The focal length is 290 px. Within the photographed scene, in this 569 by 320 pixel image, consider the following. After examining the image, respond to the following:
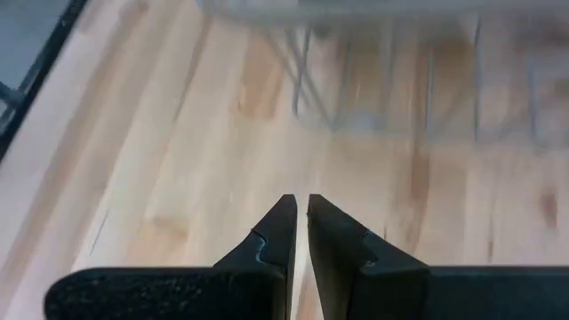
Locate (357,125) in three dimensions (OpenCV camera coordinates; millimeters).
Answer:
(52, -22, 201)

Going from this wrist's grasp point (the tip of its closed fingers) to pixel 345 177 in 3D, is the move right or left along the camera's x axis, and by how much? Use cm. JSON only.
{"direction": "right", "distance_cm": 3.0}

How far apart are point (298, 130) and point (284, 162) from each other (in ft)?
0.09

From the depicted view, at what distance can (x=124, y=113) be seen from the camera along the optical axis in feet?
0.86

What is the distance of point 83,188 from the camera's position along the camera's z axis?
244 mm

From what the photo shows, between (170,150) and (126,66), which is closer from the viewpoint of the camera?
(170,150)

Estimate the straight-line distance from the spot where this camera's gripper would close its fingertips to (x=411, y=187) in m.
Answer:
0.10

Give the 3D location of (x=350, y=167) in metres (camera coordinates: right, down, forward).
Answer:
(0.045, 0.006, 0.191)

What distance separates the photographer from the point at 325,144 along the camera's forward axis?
202 mm

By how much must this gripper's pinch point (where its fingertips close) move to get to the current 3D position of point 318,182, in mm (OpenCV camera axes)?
(13, -2, 84)

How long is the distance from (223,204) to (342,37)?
0.522 ft

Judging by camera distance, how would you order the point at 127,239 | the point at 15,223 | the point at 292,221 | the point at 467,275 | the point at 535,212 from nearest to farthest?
the point at 467,275, the point at 292,221, the point at 535,212, the point at 127,239, the point at 15,223

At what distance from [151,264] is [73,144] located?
0.15 m

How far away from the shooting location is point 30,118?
0.30m

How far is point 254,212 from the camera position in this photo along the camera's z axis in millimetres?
197

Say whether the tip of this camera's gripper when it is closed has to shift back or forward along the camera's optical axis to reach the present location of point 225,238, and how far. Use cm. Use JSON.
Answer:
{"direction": "forward", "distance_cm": 8.7}

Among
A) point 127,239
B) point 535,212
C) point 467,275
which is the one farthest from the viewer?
point 127,239

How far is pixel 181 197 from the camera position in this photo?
0.22m

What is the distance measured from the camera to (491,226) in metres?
0.16

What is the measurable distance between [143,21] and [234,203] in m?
0.23

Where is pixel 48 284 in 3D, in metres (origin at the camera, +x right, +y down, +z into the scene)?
(-0.179, 0.097, 0.218)

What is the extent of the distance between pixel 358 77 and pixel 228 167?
0.12 metres

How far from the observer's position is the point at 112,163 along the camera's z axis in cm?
24.6

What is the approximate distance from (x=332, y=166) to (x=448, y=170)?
7.0 cm

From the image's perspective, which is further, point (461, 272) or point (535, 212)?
point (535, 212)

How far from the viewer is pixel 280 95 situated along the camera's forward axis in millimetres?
226

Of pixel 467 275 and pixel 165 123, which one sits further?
pixel 165 123
